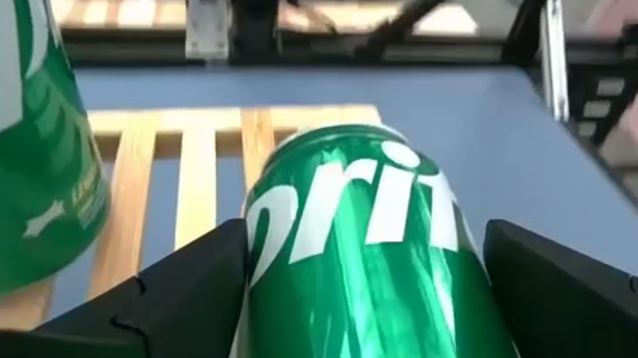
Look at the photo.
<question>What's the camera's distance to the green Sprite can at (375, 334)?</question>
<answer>74 mm</answer>
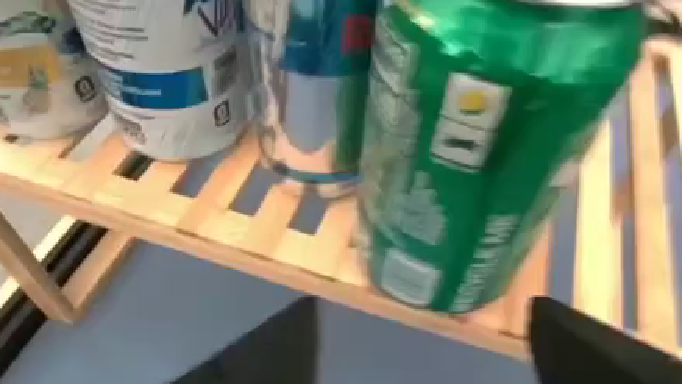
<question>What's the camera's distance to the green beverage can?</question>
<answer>104 mm</answer>
